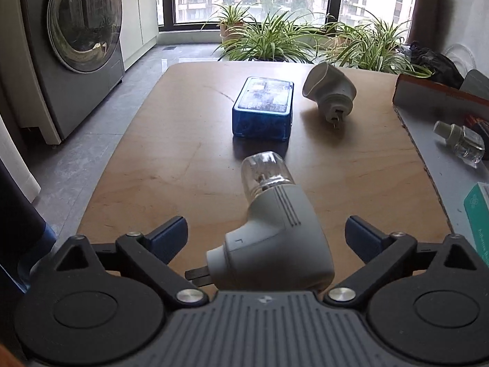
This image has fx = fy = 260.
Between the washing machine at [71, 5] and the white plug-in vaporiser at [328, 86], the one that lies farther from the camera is the washing machine.
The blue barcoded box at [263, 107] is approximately 58 mm in width.
